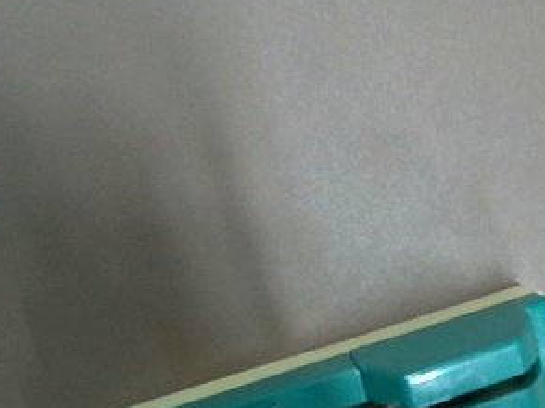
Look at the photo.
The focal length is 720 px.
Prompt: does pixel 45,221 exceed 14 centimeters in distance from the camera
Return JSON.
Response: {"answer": true}

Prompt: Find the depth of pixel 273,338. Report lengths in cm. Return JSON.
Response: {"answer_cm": 19.0}

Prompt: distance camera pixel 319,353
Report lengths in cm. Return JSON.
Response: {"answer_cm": 18.0}

